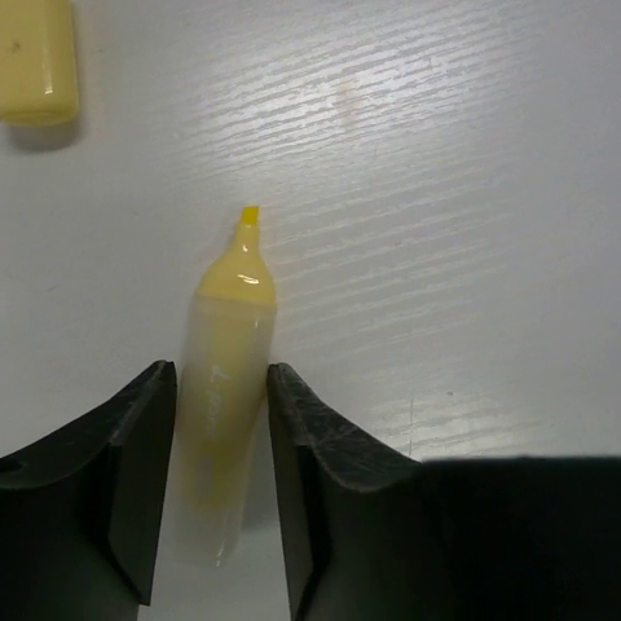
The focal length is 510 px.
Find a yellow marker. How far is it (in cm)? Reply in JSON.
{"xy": [233, 304], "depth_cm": 14.5}
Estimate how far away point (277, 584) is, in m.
0.155
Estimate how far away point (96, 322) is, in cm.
15.1
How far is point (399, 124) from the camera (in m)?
0.146
